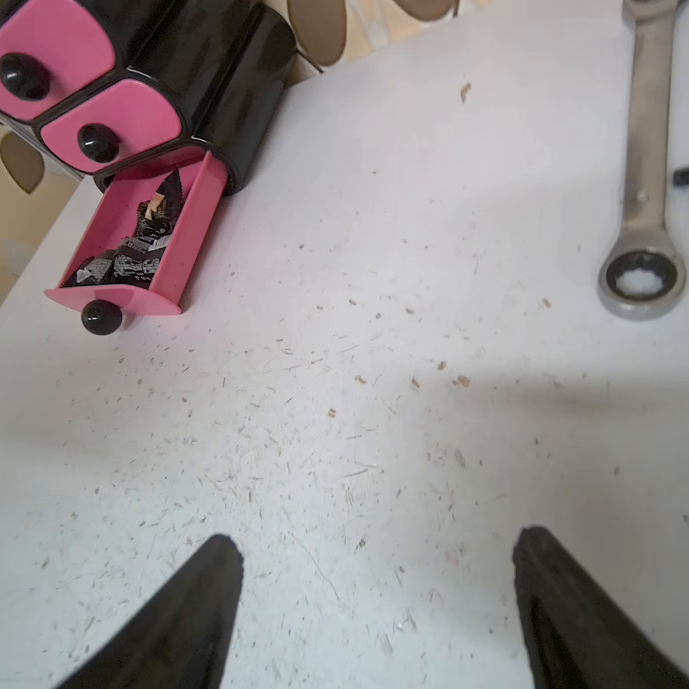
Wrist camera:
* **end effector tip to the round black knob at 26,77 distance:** 41 cm.
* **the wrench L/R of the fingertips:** Right.
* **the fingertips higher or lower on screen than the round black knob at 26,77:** Lower.
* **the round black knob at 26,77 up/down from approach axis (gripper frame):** 12 cm up.
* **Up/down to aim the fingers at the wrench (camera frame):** Up.
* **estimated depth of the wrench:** 18 cm.
